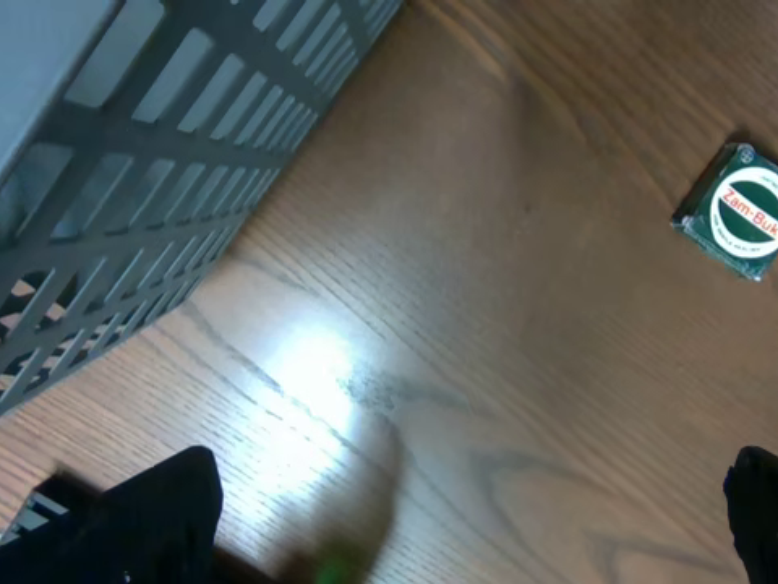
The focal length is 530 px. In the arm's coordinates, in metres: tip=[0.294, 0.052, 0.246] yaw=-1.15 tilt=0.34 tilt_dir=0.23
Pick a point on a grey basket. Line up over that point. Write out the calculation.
Grey basket: pixel (106, 205)
Going straight down, the gripper lands at: (441, 296)
Error right in the picture ≈ -0.098 m
Error up in the picture ≈ 0.050 m
Picture right, in the arm's axes = (cos(yaw), sin(yaw)) = (cos(-1.15), sin(-1.15)) = (0.408, -0.913)
Picture up, in the arm's axes = (-sin(yaw), cos(yaw)) = (0.913, 0.408)
Move = error right · picture right + error up · picture up = -0.098 · (0.408, -0.913) + 0.050 · (0.913, 0.408) = (0.006, 0.110) m
Target = tip + move = (0.294, 0.052) + (0.006, 0.110) = (0.300, 0.162) m
Distance to move = √(0.006² + 0.110²) = 0.110 m
Already lined up (within 0.02 m)? 0.110 ≥ 0.02, so no
